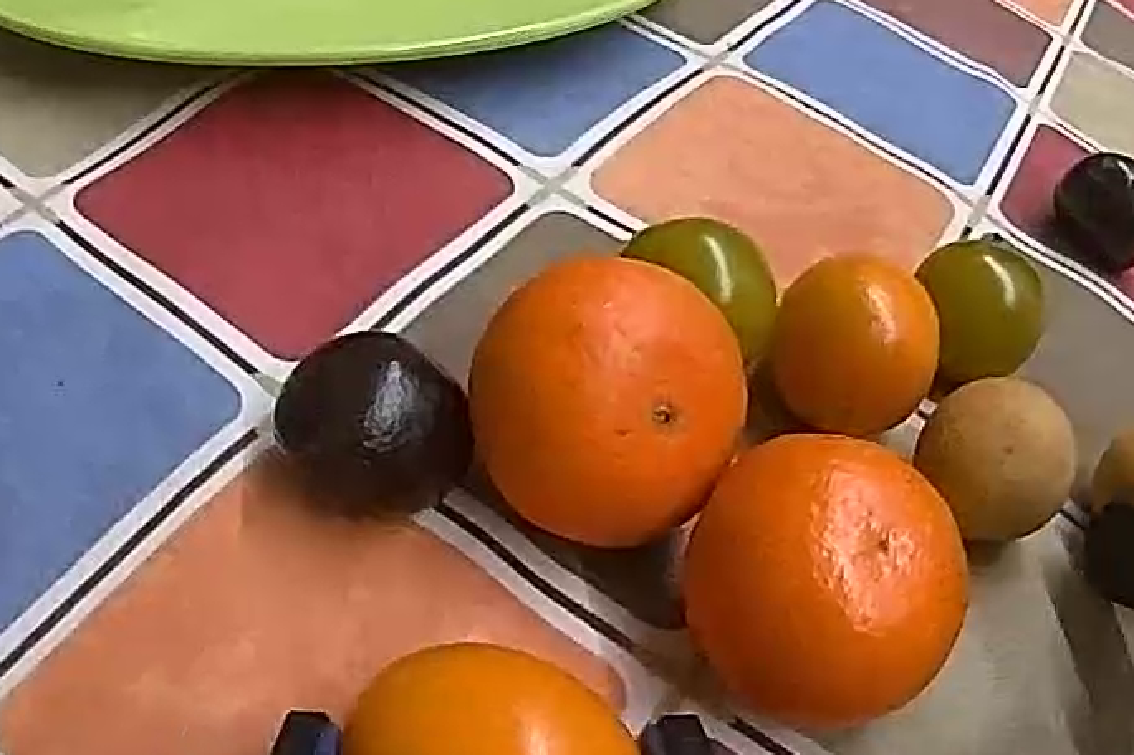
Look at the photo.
Input: hey, in this photo is the green tomato at (717, 259) on the left or right side of the dark fruit at (378, 431)?
Output: Right.
Input: Does the dark fruit at (378, 431) have a width above 1.6 cm?
Output: Yes.
